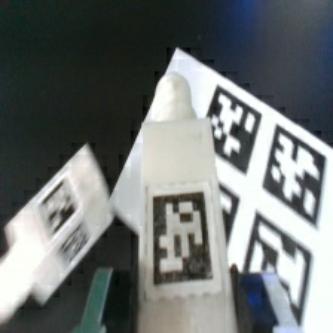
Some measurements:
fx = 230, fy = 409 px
closest between the spot at pixel column 304, row 272 and the spot at pixel column 206, row 77: The spot at pixel column 304, row 272.
closest between the spot at pixel column 165, row 61 and the spot at pixel column 305, row 161: The spot at pixel column 305, row 161.
closest between the spot at pixel column 152, row 30 and the spot at pixel column 135, row 108: The spot at pixel column 135, row 108.
the spot at pixel column 274, row 86 camera depth: 246mm.
real distance the spot at pixel column 152, row 30 to the spot at pixel column 304, row 272: 204mm.
